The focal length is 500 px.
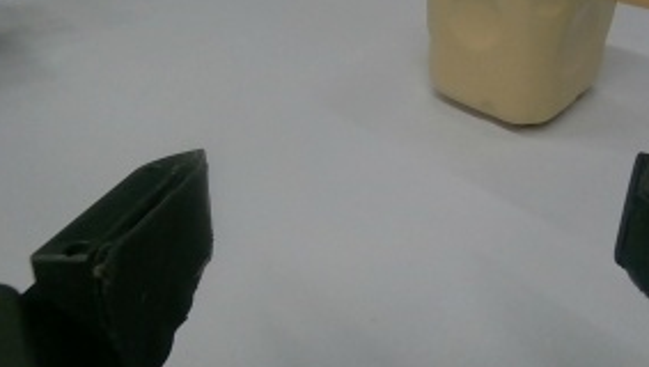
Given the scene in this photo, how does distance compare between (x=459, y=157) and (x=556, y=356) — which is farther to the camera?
(x=459, y=157)

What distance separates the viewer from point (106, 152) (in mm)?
308

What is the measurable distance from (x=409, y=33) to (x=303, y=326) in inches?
10.11

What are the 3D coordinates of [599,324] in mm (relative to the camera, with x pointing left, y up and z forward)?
(-102, -52, 179)

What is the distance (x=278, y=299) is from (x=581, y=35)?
194 millimetres

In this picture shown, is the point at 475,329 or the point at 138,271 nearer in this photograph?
the point at 138,271

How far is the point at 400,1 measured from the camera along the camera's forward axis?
0.43 m

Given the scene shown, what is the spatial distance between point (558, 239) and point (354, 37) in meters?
0.23

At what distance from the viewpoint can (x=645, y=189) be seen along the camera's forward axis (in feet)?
0.27

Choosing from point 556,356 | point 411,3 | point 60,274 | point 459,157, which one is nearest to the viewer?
point 60,274

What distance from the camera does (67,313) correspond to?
0.217 ft

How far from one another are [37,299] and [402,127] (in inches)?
9.46

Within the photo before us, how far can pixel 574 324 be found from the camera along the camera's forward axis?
7.12 inches

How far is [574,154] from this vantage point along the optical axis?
24.9cm

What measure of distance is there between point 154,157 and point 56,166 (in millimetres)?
59

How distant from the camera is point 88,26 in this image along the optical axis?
0.47 metres

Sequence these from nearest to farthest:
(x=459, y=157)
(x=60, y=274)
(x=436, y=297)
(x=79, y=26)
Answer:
(x=60, y=274) < (x=436, y=297) < (x=459, y=157) < (x=79, y=26)

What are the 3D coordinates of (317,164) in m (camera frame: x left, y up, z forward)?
(0.003, 0.011, 0.273)

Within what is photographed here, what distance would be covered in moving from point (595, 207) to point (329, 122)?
0.15 meters

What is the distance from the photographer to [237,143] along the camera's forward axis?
29.6cm

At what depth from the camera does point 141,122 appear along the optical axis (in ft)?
1.08

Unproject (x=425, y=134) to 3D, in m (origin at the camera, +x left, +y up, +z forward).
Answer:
(-0.058, 0.028, 0.279)

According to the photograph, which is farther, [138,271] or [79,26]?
[79,26]
